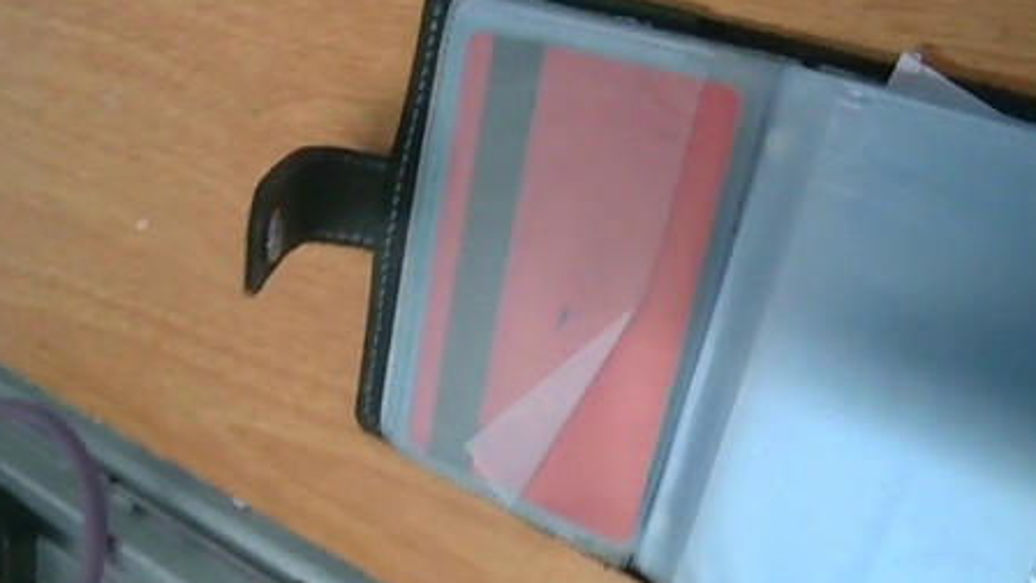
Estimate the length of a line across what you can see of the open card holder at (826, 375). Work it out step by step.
Physical size ≈ 10.1 cm
Edge pixels: (635, 574), (922, 64)
Apparent size = √((922 - 635)² + (574 - 64)²) = 585 px
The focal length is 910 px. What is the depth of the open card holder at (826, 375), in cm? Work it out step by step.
Depth = focal length · physical size / apparent size = 910 · 10.1 / 585 = 15.7 cm
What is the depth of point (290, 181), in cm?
17.1
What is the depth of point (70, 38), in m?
0.245
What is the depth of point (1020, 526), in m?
0.131
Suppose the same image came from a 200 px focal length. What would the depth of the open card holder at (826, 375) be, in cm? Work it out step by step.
Depth = focal length · physical size / apparent size = 200 · 10.1 / 585 = 3.5 cm
